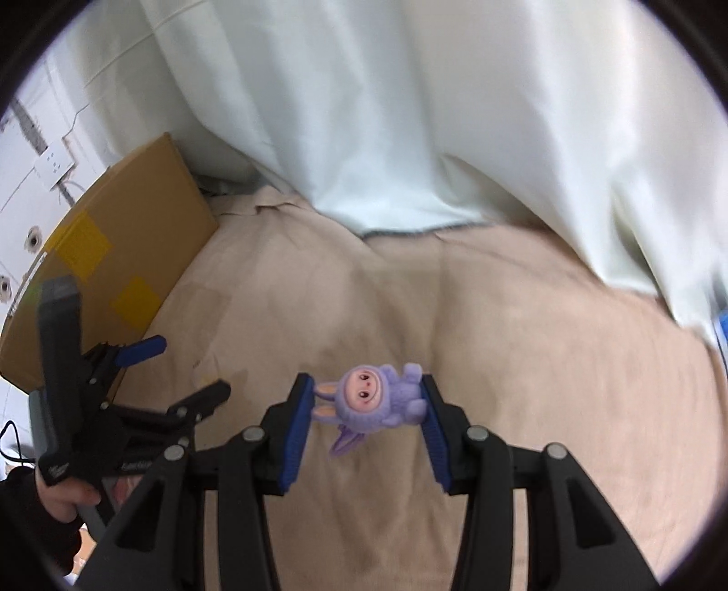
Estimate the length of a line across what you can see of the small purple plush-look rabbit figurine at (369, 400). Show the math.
Actual size ~ 2.9 cm
Edge pixels: (356, 366), (381, 429)
Size in the image = sqrt((381 - 356)**2 + (429 - 366)**2) = 68 px
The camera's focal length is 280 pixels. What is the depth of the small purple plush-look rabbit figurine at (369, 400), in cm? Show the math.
Distance from the camera = focal length * actual size / size in the image = 280 * 2.9 / 68 = 11.9 cm
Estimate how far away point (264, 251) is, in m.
0.304
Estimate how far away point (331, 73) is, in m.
0.189
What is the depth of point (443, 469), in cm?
7.1
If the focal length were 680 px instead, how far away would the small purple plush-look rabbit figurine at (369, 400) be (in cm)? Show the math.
Distance from the camera = focal length * actual size / size in the image = 680 * 2.9 / 68 = 29.0 cm
